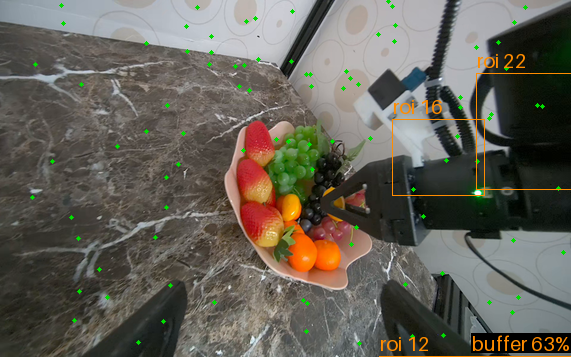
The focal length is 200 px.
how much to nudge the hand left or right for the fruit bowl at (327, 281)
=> right 5.6 centimetres
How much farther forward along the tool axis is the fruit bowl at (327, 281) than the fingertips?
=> 10.3 centimetres
